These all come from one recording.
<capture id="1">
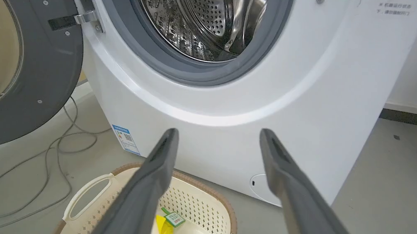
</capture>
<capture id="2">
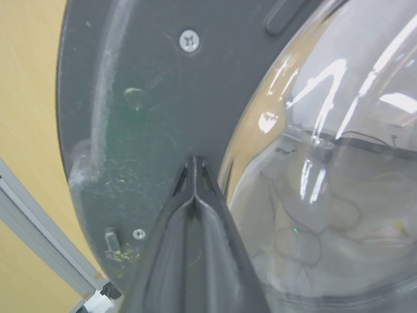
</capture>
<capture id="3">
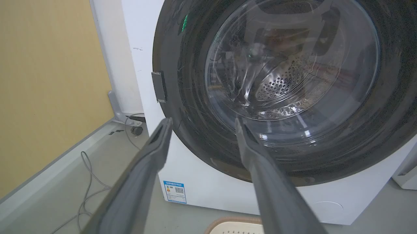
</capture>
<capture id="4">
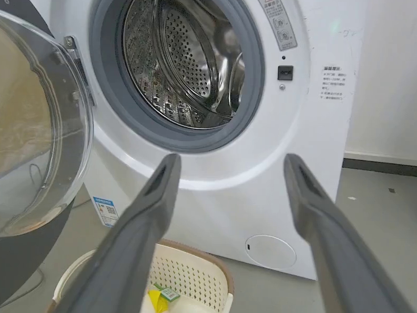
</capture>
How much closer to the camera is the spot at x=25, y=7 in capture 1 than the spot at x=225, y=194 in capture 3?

14.0cm

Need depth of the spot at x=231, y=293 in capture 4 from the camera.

about 43.7cm

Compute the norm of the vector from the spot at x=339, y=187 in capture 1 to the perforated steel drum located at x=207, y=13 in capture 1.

about 60.2cm

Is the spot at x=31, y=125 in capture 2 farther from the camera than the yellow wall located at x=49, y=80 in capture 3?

no

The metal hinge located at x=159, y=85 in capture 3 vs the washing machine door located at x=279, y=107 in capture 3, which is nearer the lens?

the metal hinge

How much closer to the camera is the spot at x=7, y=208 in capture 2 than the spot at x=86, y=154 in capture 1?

34.6cm

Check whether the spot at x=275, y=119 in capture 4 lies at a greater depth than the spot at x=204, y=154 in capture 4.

no

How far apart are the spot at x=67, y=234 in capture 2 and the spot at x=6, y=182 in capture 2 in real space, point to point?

about 15.9cm

